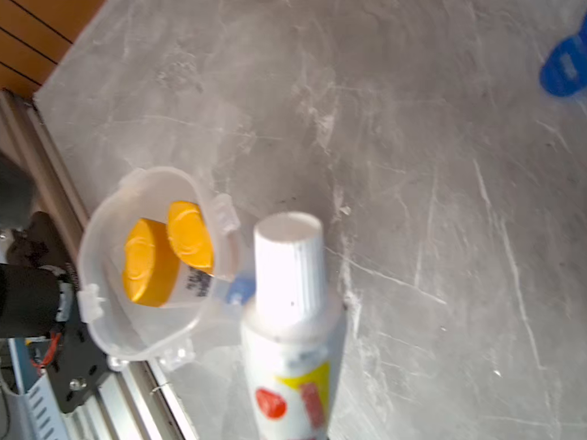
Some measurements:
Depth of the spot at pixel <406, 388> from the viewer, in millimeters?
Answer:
Roughly 238 mm.
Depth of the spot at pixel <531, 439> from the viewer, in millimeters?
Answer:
Roughly 206 mm.
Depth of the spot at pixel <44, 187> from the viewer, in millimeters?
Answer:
Roughly 438 mm.
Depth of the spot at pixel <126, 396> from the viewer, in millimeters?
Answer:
Roughly 330 mm.
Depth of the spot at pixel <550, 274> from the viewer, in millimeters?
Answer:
Roughly 220 mm.
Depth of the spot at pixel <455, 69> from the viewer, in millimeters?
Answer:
Roughly 272 mm.
